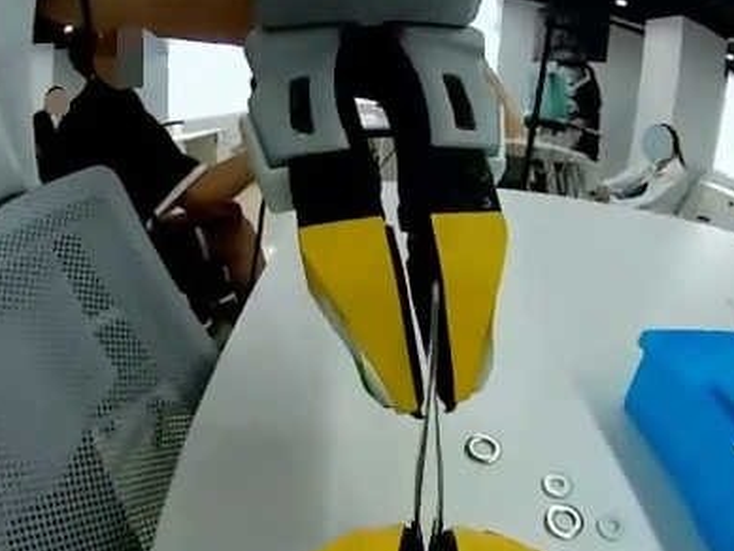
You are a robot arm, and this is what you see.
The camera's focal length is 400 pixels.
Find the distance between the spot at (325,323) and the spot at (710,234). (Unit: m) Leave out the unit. 0.92
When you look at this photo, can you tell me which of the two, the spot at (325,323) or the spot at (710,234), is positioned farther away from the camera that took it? spot at (710,234)
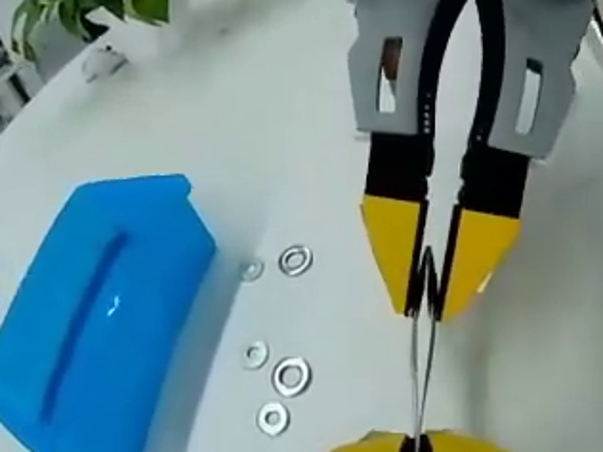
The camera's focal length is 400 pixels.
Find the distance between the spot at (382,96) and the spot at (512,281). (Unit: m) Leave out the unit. 0.11
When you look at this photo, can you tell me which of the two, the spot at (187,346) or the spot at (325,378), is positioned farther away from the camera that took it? spot at (187,346)
